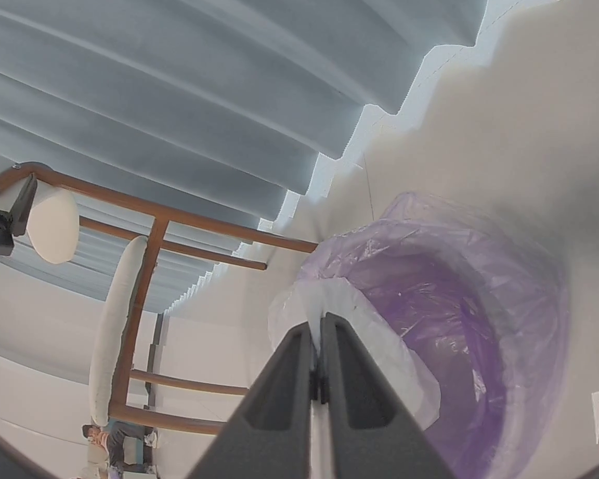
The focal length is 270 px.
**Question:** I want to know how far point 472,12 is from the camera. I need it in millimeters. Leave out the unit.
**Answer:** 312

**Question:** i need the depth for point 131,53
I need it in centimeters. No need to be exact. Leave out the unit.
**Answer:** 40

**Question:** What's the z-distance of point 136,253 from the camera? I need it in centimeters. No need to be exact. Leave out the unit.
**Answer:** 50

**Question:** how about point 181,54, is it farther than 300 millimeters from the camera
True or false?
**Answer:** True

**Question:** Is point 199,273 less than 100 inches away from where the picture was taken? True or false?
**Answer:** True

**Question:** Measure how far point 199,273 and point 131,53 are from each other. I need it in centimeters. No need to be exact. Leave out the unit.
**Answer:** 141

